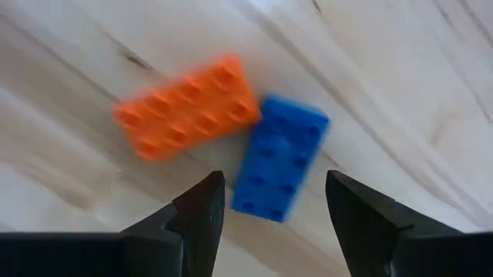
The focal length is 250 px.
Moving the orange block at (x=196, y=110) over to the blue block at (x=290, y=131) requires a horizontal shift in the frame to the right.
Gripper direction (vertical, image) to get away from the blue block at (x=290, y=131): down.
